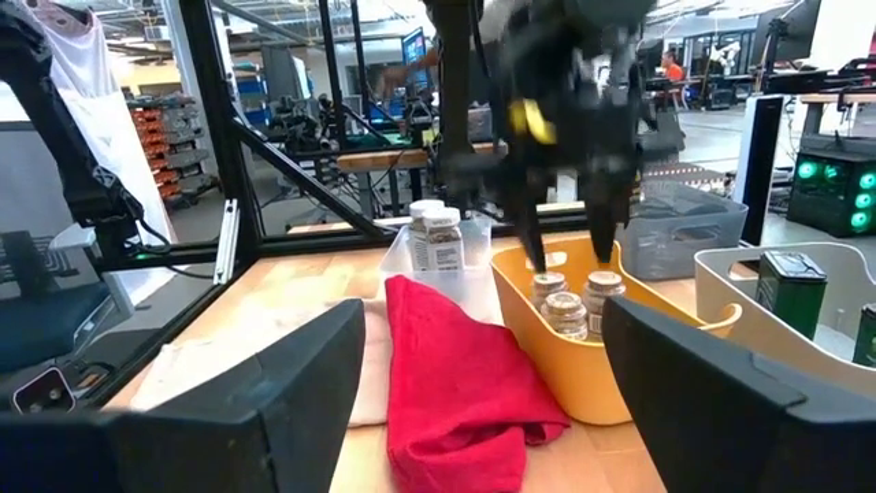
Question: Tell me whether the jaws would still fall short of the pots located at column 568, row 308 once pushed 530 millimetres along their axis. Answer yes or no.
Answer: No

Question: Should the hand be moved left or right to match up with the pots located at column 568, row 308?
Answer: I'm going with right.

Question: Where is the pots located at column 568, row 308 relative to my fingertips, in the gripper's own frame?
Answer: Move 102 millimetres to the right, 128 millimetres down and 239 millimetres forward.

